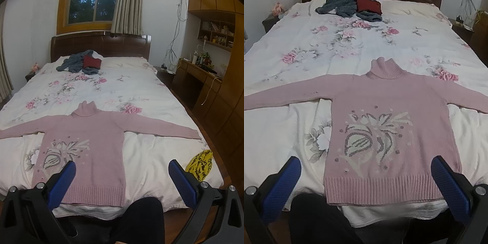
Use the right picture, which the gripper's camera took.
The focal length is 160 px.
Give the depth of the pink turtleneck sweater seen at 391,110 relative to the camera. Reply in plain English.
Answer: About 553mm from the camera.
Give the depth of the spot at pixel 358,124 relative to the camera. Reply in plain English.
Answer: About 508mm from the camera.
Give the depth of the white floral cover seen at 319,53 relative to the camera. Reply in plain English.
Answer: About 770mm from the camera.
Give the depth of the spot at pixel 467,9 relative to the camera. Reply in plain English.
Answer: About 1511mm from the camera.
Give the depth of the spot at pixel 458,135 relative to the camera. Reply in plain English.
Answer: About 486mm from the camera.
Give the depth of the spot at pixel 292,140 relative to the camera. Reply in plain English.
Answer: About 452mm from the camera.
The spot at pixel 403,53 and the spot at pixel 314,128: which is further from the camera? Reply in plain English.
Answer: The spot at pixel 403,53 is further away.
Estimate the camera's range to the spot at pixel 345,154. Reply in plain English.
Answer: Its depth is about 443mm.
